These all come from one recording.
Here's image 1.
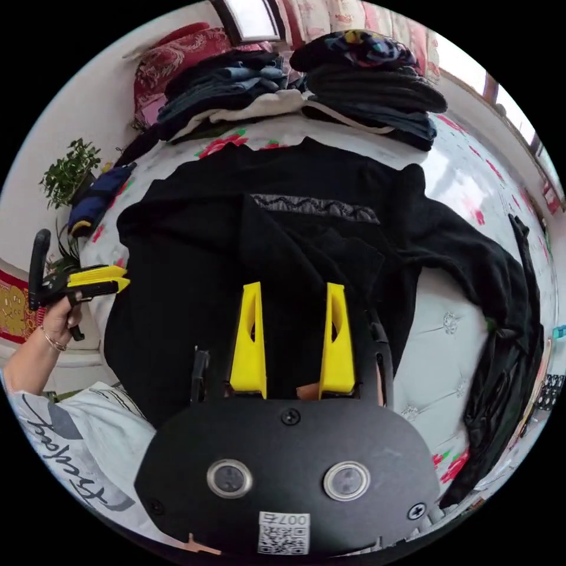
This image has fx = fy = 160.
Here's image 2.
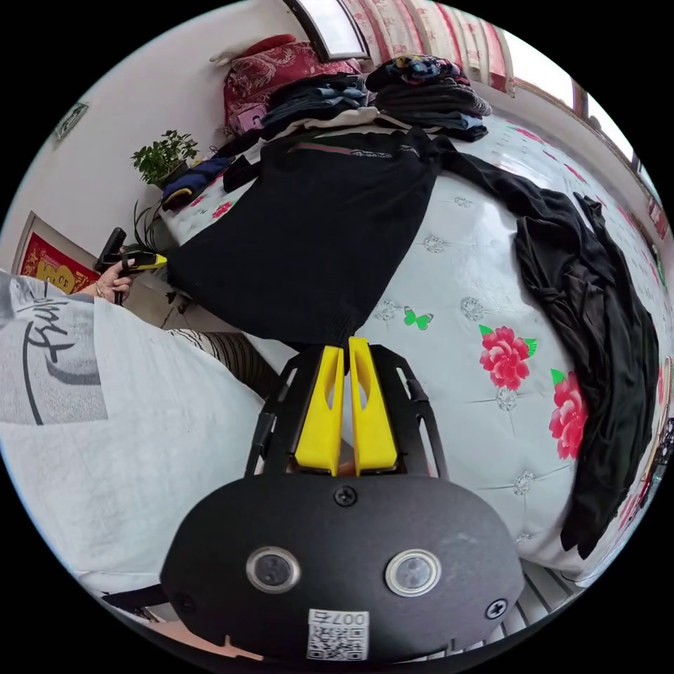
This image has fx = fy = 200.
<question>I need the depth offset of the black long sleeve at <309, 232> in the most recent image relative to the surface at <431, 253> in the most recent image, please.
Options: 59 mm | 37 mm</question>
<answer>59 mm</answer>
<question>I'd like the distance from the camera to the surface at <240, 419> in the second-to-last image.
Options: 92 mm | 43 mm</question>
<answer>43 mm</answer>
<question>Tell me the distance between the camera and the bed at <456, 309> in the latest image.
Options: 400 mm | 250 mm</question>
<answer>250 mm</answer>
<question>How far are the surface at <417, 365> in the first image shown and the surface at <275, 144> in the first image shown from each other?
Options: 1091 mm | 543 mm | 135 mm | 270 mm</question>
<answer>543 mm</answer>
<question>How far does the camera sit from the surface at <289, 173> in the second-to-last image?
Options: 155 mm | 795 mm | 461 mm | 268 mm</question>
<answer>268 mm</answer>
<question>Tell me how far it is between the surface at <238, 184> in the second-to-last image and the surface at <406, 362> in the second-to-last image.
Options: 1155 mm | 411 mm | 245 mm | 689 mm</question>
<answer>411 mm</answer>
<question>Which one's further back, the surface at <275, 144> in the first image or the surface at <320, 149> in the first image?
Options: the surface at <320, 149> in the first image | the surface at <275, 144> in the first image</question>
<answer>the surface at <275, 144> in the first image</answer>
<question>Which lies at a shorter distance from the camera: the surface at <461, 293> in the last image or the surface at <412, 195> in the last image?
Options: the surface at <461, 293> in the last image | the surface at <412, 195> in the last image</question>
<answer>the surface at <461, 293> in the last image</answer>
